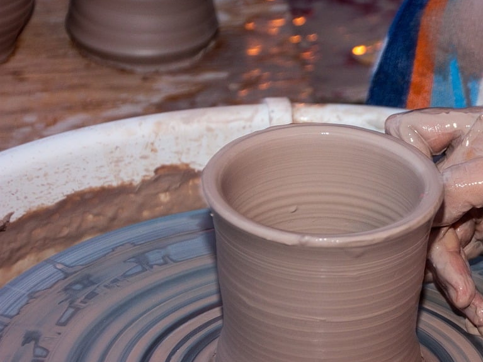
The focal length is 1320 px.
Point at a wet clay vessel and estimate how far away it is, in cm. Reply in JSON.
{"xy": [320, 274], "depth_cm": 60.8}
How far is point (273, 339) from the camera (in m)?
0.632
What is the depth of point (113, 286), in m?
0.747
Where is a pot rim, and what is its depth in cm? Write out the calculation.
Pixel: (317, 239)
Edges: (201, 188), (441, 193)
Size in pixels = sqrt((441 - 201)**2 + (193 - 188)**2) = 240 px
Physical size ~ 11.1 cm
Distance = focal length * physical size / size in pixels = 1320 * 11.1 / 240 = 61.0 cm
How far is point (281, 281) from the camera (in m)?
0.612
